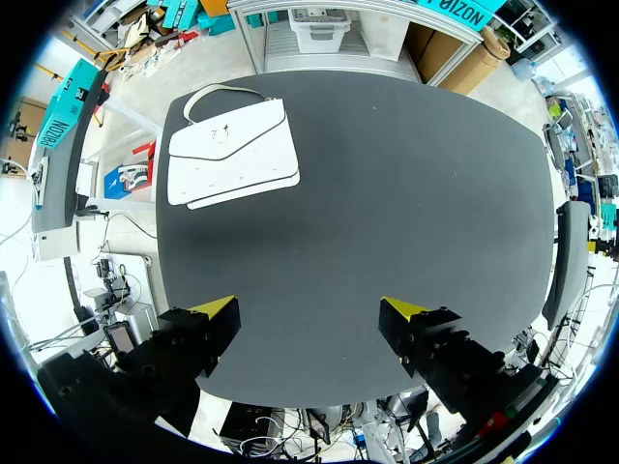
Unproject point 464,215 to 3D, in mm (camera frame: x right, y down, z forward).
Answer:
(301, -28, 312)

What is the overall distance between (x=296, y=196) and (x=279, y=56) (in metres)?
1.19

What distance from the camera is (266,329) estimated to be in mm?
319

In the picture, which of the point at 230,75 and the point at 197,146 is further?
the point at 230,75

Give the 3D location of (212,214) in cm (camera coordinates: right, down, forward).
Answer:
(-16.0, -2.6, 31.1)

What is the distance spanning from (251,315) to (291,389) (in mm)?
191

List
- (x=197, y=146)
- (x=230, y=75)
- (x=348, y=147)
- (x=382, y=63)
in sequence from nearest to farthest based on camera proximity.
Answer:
(x=197, y=146) → (x=348, y=147) → (x=382, y=63) → (x=230, y=75)

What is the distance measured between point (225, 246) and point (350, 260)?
20.2cm

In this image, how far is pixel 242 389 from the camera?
326 millimetres

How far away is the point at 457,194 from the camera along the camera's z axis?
31.1 cm

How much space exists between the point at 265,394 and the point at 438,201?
521mm

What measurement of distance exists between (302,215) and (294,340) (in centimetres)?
21.7

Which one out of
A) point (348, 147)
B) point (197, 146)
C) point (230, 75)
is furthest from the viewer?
point (230, 75)

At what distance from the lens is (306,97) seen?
30.4cm

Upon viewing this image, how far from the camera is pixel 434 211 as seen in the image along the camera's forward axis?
312mm

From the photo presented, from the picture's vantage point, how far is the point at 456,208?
31.2 centimetres

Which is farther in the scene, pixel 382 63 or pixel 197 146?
pixel 382 63

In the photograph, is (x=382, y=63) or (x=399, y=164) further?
(x=382, y=63)

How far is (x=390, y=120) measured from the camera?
0.31 m

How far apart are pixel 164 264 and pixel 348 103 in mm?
446

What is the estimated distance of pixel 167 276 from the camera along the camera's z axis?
315mm

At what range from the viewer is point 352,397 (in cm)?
32.8

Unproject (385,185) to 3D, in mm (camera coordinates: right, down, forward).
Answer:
(123, -72, 311)
